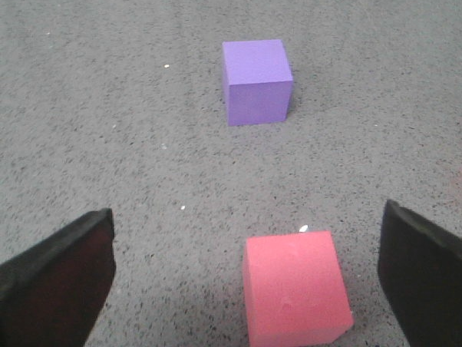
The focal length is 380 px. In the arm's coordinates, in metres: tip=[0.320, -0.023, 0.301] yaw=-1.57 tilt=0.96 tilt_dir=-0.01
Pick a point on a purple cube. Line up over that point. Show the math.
Purple cube: at (258, 78)
Going straight down, the gripper lands at: (231, 344)
Error right in the image: about 0.015 m
Error up in the image: about 0.208 m
Image right, in the arm's axes = (cos(yaw), sin(yaw)) = (cos(-1.57), sin(-1.57)) = (0.001, -1.000)
Image up, in the arm's axes = (-sin(yaw), cos(yaw)) = (1.000, 0.001)
Move = error right * image right + error up * image up = 0.015 * (0.001, -1.000) + 0.208 * (1.000, 0.001) = (0.208, -0.015) m
New position = tip + move = (0.320, -0.023) + (0.208, -0.015) = (0.528, -0.038) m
Length of the move = sqrt(0.208^2 + (-0.015)^2) = 0.209 m
Lined up to begin with (within 0.02 m)? 0.209 >= 0.02, so no
